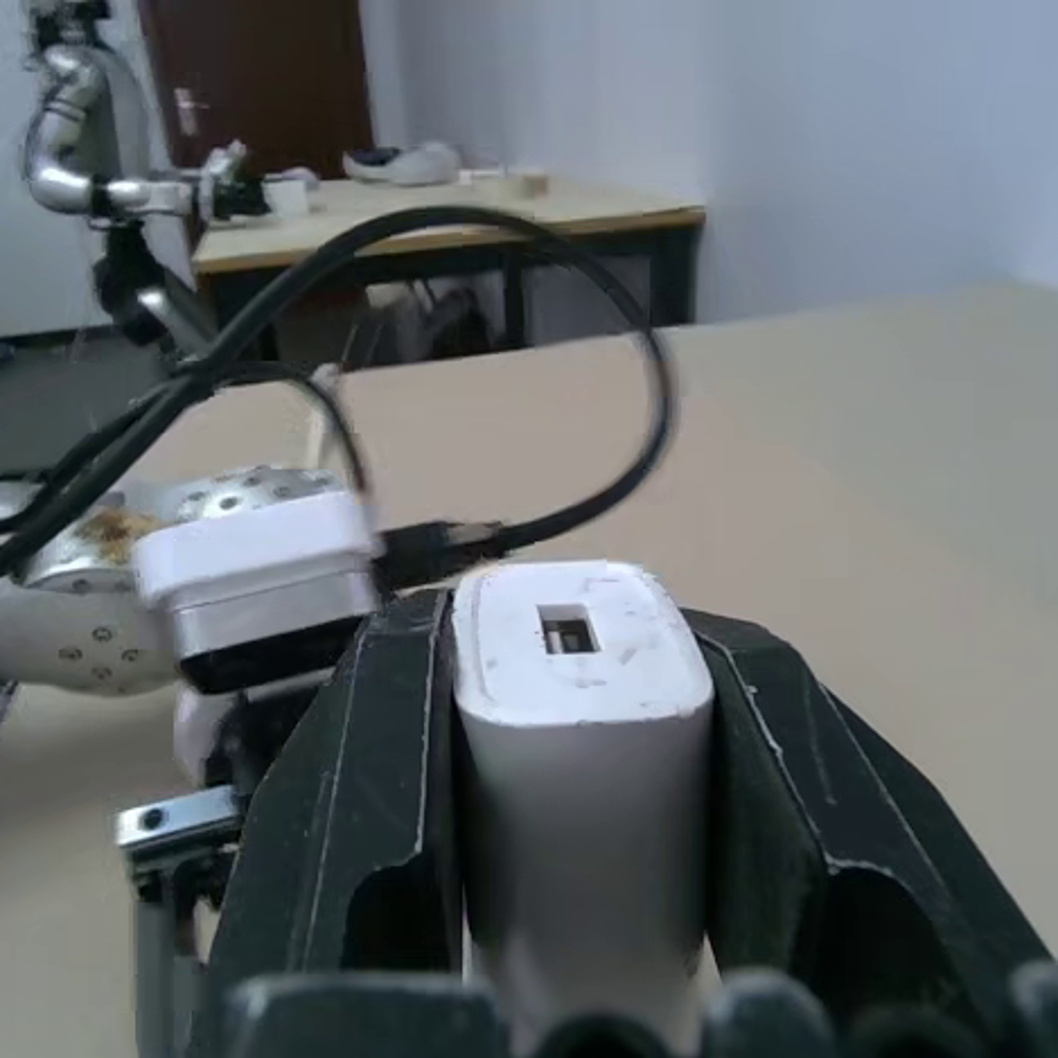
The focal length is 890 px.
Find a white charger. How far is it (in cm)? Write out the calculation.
Position in the image: (580, 677)
Edge pixels: (469, 814), (705, 804)
Size in pixels = √((705 - 469)² + (814 - 804)²) = 236 px
Actual size ≈ 2.0 cm
Depth = focal length · actual size / size in pixels = 890 · 2.0 / 236 = 7.5 cm
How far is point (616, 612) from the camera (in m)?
0.08
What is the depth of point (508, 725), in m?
0.07
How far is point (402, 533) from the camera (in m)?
0.21
